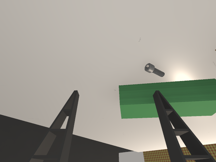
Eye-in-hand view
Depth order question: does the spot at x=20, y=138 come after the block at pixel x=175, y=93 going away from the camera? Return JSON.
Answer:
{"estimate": true}
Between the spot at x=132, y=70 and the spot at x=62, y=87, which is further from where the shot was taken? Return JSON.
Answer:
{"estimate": "spot at x=62, y=87"}
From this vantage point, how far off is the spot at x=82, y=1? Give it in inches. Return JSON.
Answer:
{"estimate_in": 3.1}
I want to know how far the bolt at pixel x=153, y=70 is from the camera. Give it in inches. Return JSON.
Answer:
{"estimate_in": 4.6}
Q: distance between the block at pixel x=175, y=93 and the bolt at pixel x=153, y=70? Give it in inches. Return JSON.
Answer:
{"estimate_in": 1.6}
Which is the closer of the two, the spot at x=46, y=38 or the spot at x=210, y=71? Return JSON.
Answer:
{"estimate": "spot at x=46, y=38"}
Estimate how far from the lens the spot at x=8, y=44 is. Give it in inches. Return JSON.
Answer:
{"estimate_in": 4.1}
